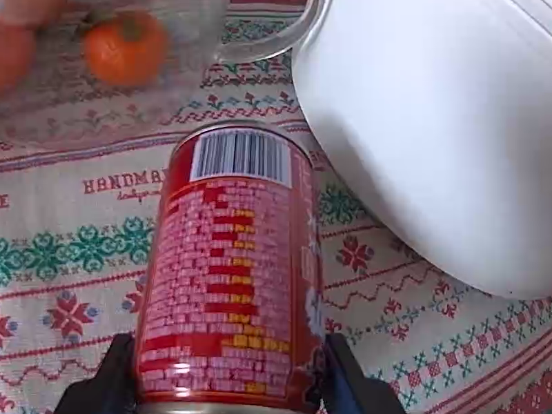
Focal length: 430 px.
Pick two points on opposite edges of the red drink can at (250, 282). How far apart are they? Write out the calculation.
Actual size ≈ 4.5 cm
Edges: (147, 272), (321, 290)
Size in pixels = sqrt((321 - 147)^2 + (290 - 272)^2) = 175 px
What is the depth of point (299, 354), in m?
0.092
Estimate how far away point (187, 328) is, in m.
0.092
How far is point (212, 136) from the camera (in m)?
0.119
